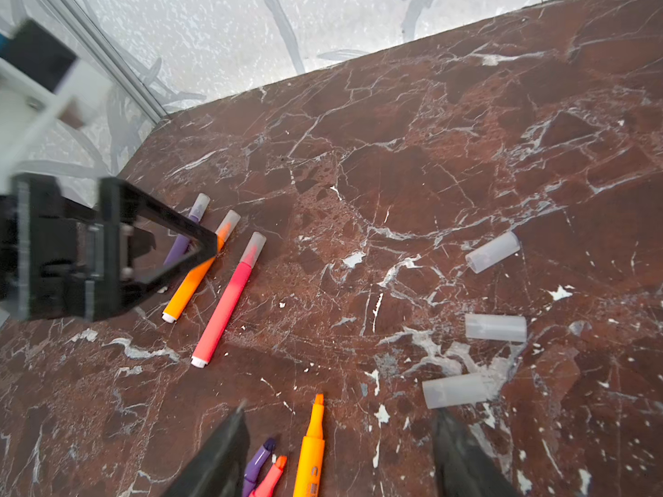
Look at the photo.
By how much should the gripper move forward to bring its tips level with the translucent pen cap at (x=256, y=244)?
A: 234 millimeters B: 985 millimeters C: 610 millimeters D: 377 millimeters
A
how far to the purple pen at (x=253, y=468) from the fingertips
29 millimeters
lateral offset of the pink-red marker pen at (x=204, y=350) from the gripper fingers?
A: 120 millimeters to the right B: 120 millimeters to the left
B
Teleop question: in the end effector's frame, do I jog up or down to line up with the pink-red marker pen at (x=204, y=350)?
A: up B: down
B
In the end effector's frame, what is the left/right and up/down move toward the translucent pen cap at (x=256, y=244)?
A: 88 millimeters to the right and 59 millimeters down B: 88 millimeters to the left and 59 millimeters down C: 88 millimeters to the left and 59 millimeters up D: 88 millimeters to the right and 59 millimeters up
B
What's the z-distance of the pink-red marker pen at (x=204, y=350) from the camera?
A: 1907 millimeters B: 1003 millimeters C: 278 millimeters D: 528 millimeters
C
